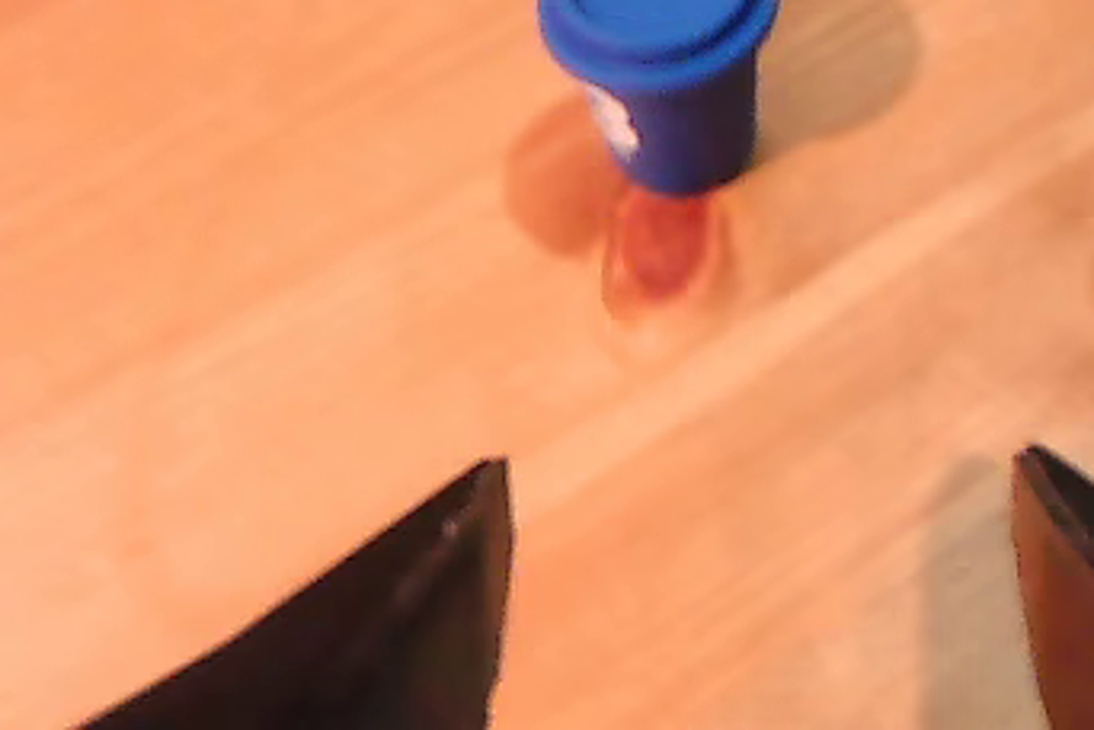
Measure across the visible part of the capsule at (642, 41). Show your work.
Physical size ~ 3.4 cm
Edges: (543, 25), (761, 61)
Size in the image = sqrt((761 - 543)**2 + (61 - 25)**2) = 221 px
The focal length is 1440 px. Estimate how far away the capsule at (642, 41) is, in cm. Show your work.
Distance from the camera = focal length * physical size / size in the image = 1440 * 3.4 / 221 = 22.2 cm
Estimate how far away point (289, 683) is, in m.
0.088
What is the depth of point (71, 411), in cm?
23.3
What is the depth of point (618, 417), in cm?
22.3
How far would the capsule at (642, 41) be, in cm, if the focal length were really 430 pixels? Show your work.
Distance from the camera = focal length * physical size / size in the image = 430 * 3.4 / 221 = 6.6 cm
